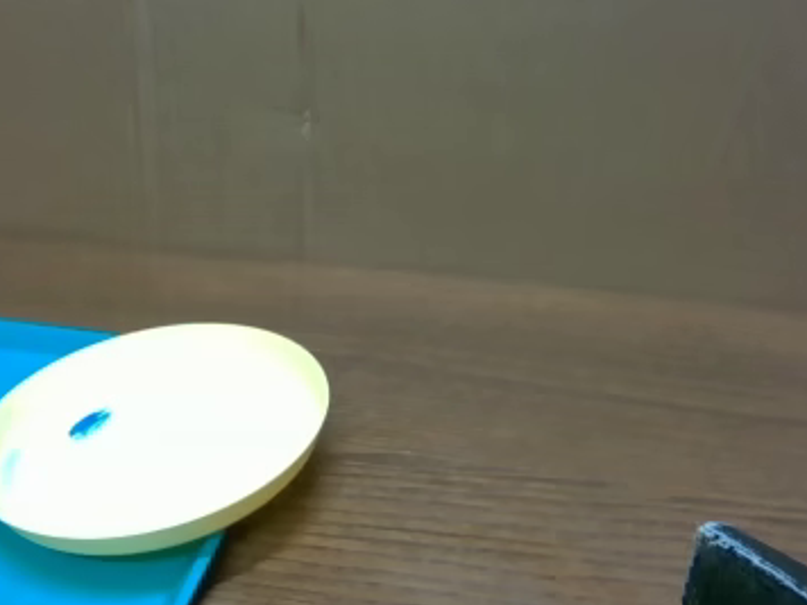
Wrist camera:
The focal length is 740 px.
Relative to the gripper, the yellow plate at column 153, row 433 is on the left.
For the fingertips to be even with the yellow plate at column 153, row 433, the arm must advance 26 centimetres.
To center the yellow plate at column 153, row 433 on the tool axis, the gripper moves 10 centimetres left and 17 centimetres down.
